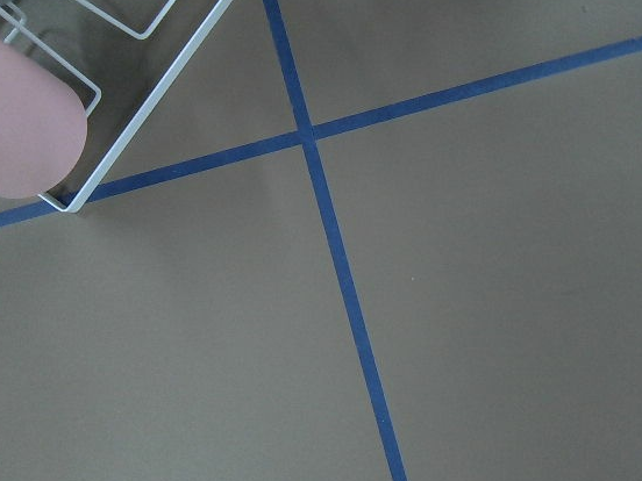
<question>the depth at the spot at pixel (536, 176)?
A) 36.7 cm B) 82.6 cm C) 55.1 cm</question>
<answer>A) 36.7 cm</answer>
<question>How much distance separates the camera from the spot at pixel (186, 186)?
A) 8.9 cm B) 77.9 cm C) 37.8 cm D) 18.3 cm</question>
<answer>C) 37.8 cm</answer>
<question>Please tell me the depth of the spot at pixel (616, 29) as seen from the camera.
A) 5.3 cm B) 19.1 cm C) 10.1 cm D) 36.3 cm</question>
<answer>D) 36.3 cm</answer>
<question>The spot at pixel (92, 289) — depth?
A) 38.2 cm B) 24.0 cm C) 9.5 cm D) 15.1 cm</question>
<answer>A) 38.2 cm</answer>
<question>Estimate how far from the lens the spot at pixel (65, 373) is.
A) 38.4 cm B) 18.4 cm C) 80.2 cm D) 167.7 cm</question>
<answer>A) 38.4 cm</answer>
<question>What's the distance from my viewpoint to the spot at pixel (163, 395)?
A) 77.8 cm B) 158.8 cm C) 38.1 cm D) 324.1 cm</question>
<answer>C) 38.1 cm</answer>
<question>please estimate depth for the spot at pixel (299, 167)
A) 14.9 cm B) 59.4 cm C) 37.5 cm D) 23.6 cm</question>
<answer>C) 37.5 cm</answer>
